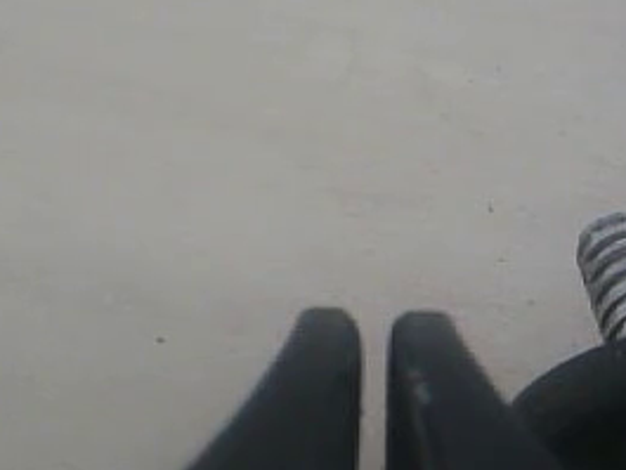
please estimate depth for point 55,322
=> 335 millimetres, roughly.
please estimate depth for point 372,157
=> 404 millimetres, roughly.
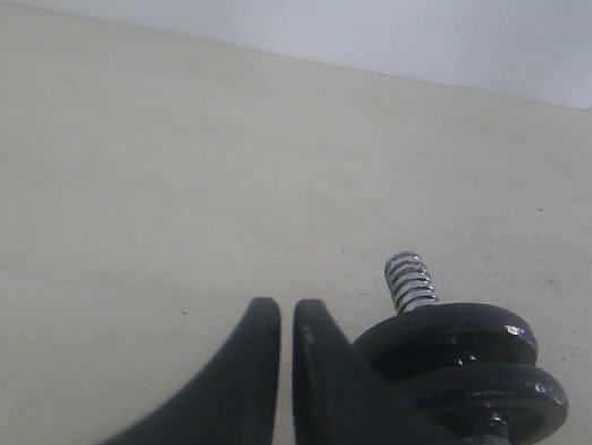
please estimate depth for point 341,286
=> 367 millimetres, roughly.
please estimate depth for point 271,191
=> 434 millimetres, roughly.
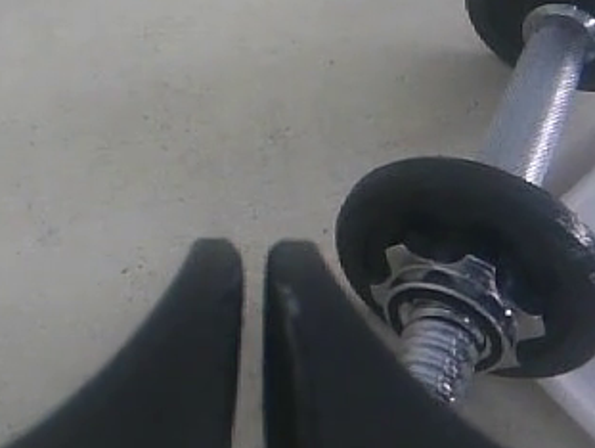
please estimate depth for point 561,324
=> 287 millimetres, roughly.
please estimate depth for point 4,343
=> 313 millimetres, roughly.
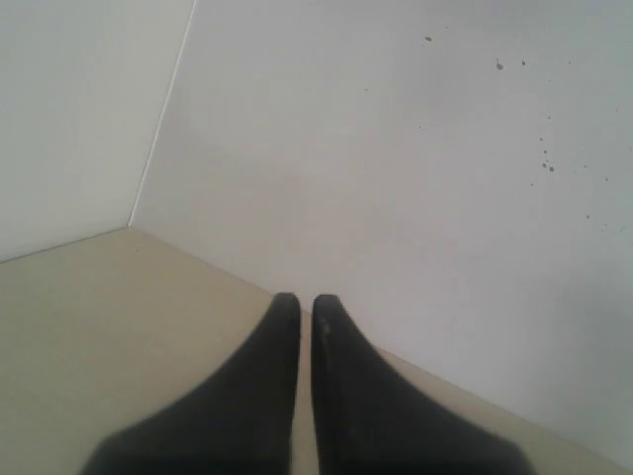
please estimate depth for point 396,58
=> 537 millimetres, roughly.
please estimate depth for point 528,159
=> 530 millimetres, roughly.
